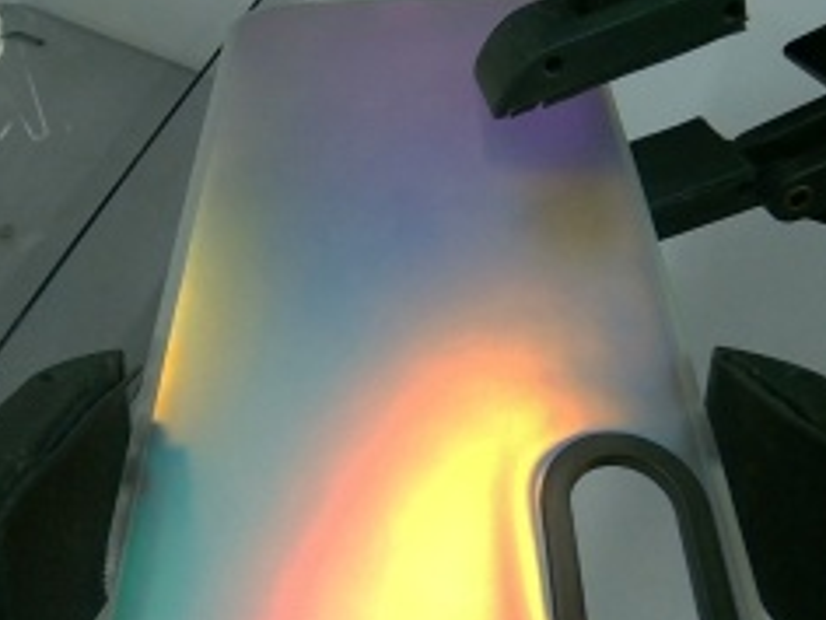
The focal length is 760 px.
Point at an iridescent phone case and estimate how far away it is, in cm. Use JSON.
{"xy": [432, 551], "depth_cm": 8.1}
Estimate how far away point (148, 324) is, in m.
0.26
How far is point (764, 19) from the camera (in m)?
0.38
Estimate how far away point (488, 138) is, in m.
0.12
